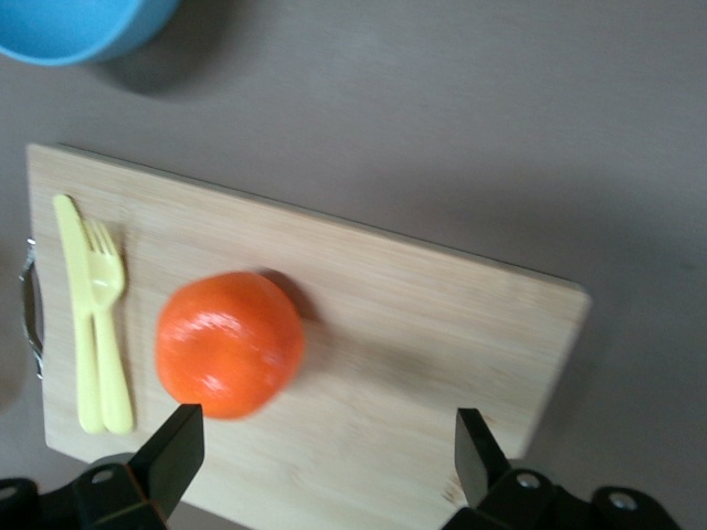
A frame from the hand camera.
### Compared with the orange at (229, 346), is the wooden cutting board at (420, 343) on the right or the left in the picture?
right

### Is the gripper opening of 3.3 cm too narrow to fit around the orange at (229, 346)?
yes

